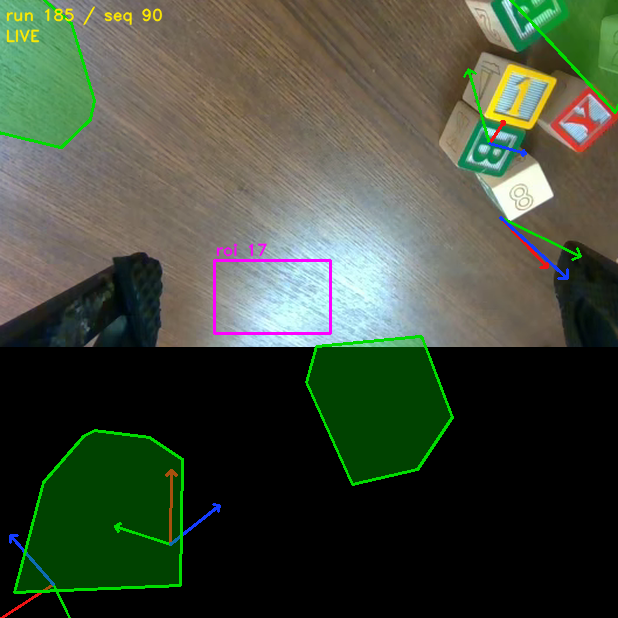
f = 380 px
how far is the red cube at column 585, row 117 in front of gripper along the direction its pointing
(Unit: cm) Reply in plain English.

Estimated 11.7cm.

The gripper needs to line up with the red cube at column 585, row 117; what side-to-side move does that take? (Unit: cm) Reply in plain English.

Estimate: 13.0cm to the right.

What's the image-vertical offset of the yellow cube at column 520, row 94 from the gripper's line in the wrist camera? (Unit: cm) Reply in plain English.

Just 0.8cm up.

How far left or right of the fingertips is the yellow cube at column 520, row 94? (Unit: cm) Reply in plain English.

Approximately 9.0cm to the right.

